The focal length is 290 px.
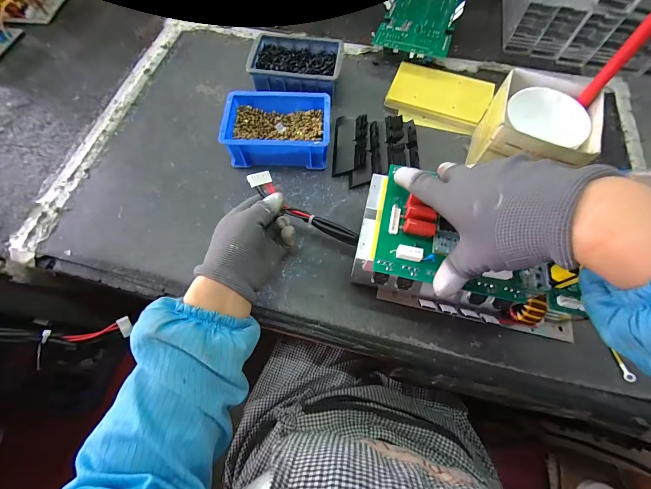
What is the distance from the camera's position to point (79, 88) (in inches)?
20.16

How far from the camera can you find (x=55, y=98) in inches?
19.67

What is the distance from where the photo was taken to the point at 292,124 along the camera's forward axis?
1.456 ft

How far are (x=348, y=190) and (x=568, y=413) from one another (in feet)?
1.224

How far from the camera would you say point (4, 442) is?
0.736 meters

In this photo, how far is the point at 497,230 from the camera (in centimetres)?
19.3

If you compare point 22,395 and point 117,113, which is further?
point 22,395

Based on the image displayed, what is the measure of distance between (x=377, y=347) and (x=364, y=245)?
131mm

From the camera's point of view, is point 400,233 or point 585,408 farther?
point 585,408

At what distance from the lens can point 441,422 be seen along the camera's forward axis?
42.9 centimetres

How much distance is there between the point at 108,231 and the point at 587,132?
0.620 meters

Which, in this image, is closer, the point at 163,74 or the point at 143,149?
the point at 143,149

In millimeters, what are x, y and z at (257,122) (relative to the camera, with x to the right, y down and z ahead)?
(-103, -185, 443)

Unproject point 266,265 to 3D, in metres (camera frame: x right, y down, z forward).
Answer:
(-0.064, 0.022, 0.312)

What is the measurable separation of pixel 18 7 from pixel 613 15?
1.130m

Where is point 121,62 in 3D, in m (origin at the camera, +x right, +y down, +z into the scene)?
(-0.388, -0.346, 0.554)

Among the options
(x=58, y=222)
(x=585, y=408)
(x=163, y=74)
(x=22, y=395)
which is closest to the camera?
(x=585, y=408)

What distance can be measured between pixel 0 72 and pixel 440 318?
0.860 m

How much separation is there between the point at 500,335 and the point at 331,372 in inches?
9.67

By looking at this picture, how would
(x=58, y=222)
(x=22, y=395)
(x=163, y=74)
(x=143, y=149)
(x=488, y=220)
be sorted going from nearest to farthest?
1. (x=488, y=220)
2. (x=58, y=222)
3. (x=143, y=149)
4. (x=163, y=74)
5. (x=22, y=395)

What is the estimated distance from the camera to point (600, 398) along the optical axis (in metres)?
0.317

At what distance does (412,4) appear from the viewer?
0.580 m

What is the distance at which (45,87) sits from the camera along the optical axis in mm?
510
